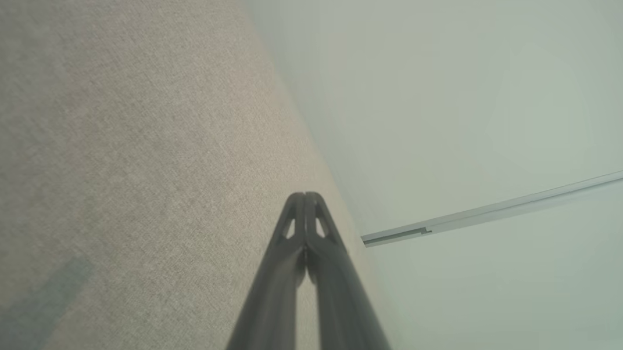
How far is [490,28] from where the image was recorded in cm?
52.1

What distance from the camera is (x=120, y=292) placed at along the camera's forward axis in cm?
14.4

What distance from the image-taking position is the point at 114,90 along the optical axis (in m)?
0.161

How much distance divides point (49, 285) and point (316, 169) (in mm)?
340

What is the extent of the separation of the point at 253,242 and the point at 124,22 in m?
0.185

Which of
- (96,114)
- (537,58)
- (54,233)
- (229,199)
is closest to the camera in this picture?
(54,233)

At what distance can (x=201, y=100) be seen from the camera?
0.227 m

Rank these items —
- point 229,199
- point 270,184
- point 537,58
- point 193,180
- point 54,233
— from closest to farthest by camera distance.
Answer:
1. point 54,233
2. point 193,180
3. point 229,199
4. point 270,184
5. point 537,58

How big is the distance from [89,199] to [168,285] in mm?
65

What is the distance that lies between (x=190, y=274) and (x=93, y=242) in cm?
6.1

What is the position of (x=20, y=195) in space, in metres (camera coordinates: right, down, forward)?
(-0.125, 0.009, 0.116)

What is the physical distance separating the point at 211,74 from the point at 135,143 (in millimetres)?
113

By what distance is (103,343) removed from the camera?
135 millimetres

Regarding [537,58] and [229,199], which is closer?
[229,199]

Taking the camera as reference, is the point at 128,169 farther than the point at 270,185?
No

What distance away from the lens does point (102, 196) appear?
0.474 ft

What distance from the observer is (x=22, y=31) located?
125 mm

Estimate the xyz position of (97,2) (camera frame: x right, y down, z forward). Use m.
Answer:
(-0.133, -0.107, 0.164)

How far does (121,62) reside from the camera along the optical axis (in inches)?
6.68

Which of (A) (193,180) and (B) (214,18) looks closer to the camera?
(A) (193,180)

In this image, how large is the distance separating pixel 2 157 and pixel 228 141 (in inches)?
5.74

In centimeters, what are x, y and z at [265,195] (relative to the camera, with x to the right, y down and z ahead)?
(-4.5, 2.0, 27.3)

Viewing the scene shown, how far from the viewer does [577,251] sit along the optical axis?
743 millimetres
